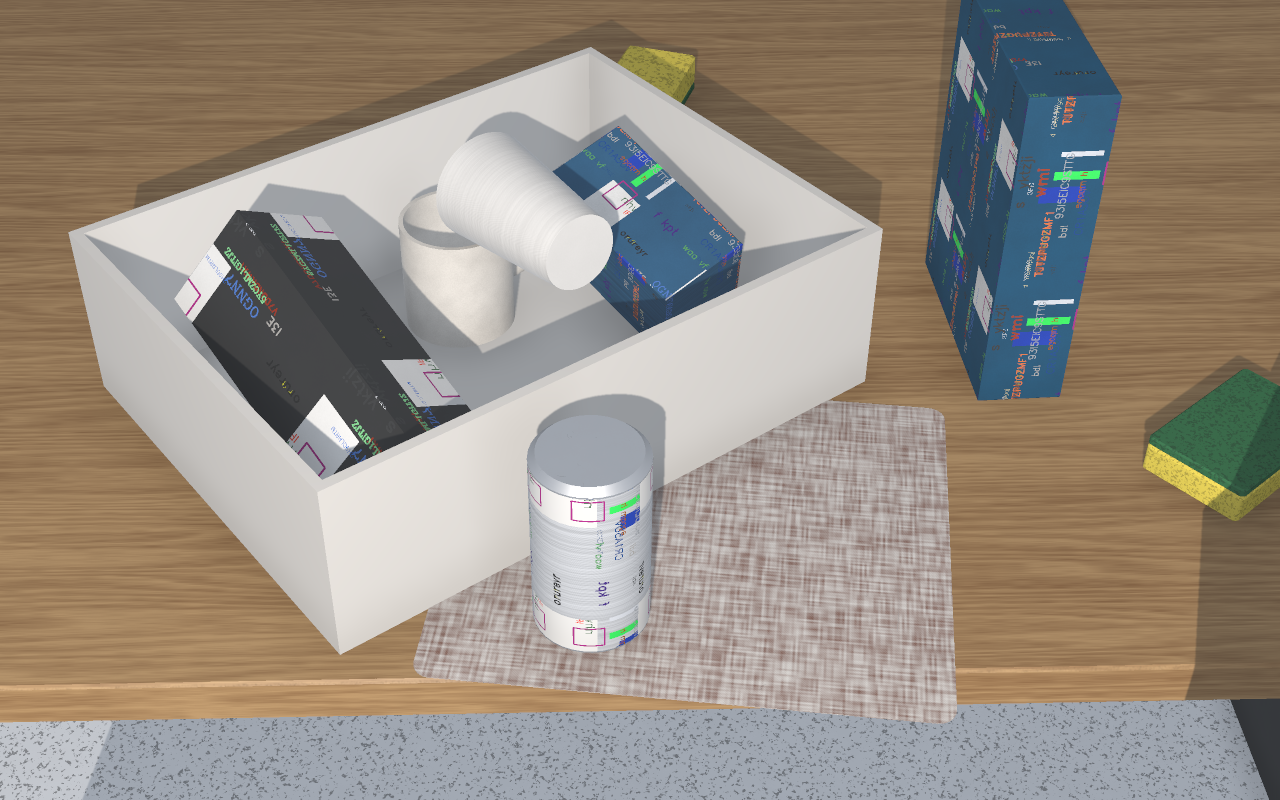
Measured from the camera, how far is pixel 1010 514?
1057 mm

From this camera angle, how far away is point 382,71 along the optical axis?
1.481m

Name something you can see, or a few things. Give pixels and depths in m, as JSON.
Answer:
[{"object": "cup", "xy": [522, 211], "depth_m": 1.057}, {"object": "can", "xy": [590, 532], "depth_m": 0.903}]

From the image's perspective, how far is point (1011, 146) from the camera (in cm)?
104.0

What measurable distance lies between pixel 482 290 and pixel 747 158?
0.641ft

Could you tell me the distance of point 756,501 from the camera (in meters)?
1.063

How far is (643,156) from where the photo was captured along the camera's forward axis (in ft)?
3.804

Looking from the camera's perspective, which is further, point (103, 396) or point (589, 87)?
point (589, 87)

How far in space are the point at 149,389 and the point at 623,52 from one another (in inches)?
23.96

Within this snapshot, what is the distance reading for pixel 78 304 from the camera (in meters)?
1.215

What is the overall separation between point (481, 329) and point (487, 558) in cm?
22.0

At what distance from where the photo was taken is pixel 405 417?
3.155 feet

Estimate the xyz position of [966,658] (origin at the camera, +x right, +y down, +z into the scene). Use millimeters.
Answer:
(180, 143, 965)

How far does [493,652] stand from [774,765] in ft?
3.161

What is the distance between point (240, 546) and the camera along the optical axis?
1028 mm

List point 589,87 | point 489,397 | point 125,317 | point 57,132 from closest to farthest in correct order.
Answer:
point 125,317 < point 489,397 < point 589,87 < point 57,132

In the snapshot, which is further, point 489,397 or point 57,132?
point 57,132

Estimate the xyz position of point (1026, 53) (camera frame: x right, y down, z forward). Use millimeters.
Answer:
(231, -207, 1044)
